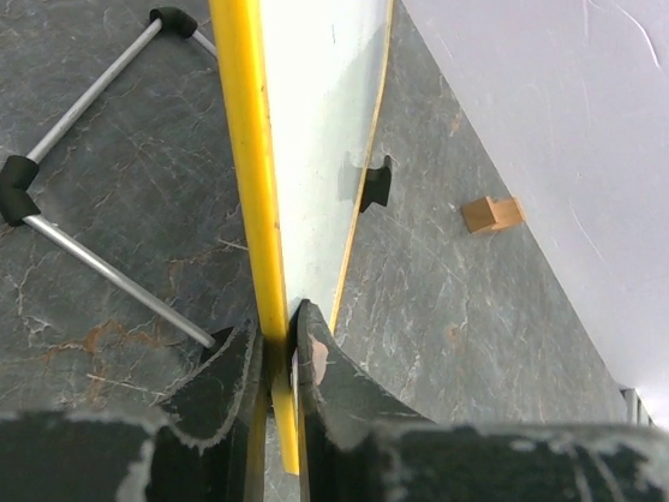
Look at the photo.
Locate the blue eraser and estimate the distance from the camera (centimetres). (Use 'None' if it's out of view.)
None
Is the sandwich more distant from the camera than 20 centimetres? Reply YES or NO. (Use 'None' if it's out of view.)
None
